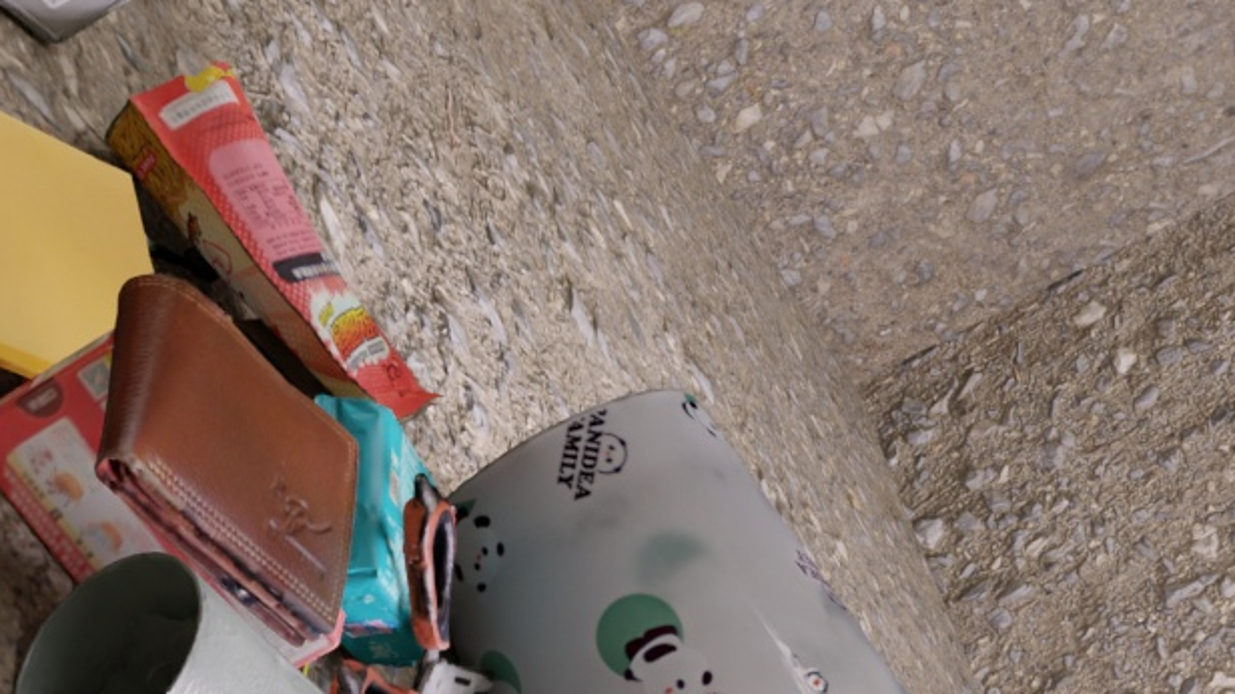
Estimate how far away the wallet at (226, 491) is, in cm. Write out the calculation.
Endpoints: (130, 280), (326, 653)
Physical span: about 15.6 cm
Span in pixels = sqrt((326 - 130)^2 + (653 - 280)^2) = 421 px
Focal length: about 1840 px
Depth = focal length * physical span / span in pixels = 1840 * 15.6 / 421 = 68.2 cm
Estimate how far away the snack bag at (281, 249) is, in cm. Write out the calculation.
Endpoints: (188, 75), (402, 420)
Physical span: about 20.8 cm
Span in pixels = sqrt((402 - 188)^2 + (420 - 75)^2) = 406 px
Depth = focal length * physical span / span in pixels = 1840 * 20.8 / 406 = 94.3 cm
